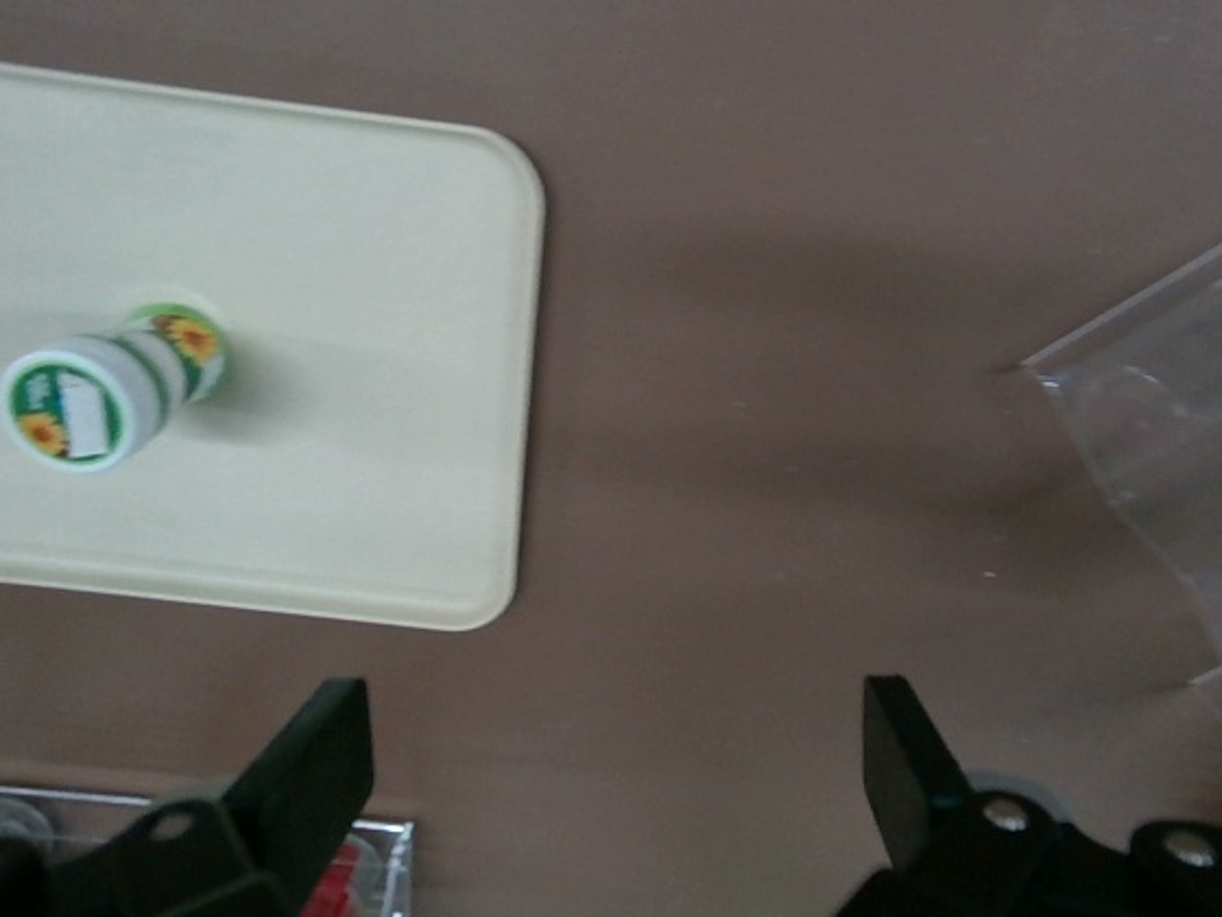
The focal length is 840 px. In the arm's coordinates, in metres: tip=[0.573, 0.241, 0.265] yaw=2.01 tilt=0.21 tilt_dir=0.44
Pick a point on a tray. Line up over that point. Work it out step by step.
Tray: at (382, 306)
Going straight down, the gripper lands at: (653, 316)
Error right in the image ≈ -0.131 m
Error up in the image ≈ 0.010 m
Image right, in the arm's axes = (cos(yaw), sin(yaw)) = (cos(2.01), sin(2.01)) = (-0.425, 0.905)
Image up, in the arm's axes = (-sin(yaw), cos(yaw)) = (-0.905, -0.425)
Move = error right · image right + error up · image up = -0.131 · (-0.425, 0.905) + 0.010 · (-0.905, -0.425) = (0.047, -0.123) m
Goal = tip + move = (0.573, 0.241) + (0.047, -0.123) = (0.620, 0.118) m
Length of the move = √(0.047² + (-0.123)²) = 0.132 m
Lined up before moving (within 0.02 m)? 0.132 ≥ 0.02, so no
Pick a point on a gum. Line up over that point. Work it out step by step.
Gum: at (99, 394)
Going straight down, the gripper lands at: (653, 316)
Error right in the image ≈ -0.223 m
Error up in the image ≈ -0.004 m
Image right, in the arm's axes = (cos(yaw), sin(yaw)) = (cos(2.01), sin(2.01)) = (-0.425, 0.905)
Image up, in the arm's axes = (-sin(yaw), cos(yaw)) = (-0.905, -0.425)
Move = error right · image right + error up · image up = -0.223 · (-0.425, 0.905) + (-0.004) · (-0.905, -0.425) = (0.098, -0.200) m
Goal = tip + move = (0.573, 0.241) + (0.098, -0.200) = (0.671, 0.041) m
Length of the move = √(0.098² + (-0.200)²) = 0.223 m
Lined up before moving (within 0.02 m)? 0.223 ≥ 0.02, so no
